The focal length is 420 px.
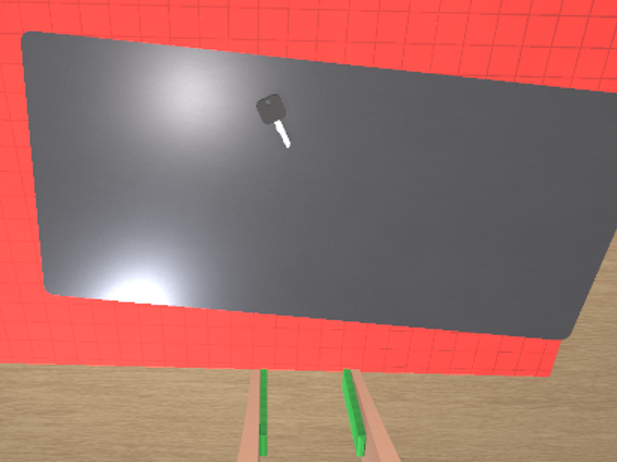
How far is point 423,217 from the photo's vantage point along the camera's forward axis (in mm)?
396

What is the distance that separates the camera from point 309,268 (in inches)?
16.14

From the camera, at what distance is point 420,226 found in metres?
0.40

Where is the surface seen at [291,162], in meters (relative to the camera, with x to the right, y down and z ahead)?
(-0.016, -0.061, 0.360)

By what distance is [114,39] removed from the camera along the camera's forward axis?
30.1 cm

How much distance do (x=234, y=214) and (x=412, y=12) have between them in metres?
0.22

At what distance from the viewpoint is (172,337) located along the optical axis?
43.4cm

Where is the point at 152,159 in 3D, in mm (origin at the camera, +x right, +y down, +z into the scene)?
(-136, -63, 347)

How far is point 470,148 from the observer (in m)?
0.37

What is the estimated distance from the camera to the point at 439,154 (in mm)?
370

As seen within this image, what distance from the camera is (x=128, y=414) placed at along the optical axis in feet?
4.52
